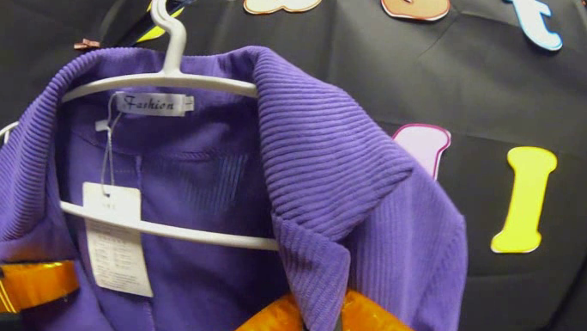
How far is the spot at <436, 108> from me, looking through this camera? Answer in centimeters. 53
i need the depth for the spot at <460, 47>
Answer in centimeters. 52
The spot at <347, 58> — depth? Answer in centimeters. 59
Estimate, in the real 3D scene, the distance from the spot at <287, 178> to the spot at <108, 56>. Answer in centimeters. 14
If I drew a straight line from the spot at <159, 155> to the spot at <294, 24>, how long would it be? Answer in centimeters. 63
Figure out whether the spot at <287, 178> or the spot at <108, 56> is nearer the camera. spot at <287, 178>
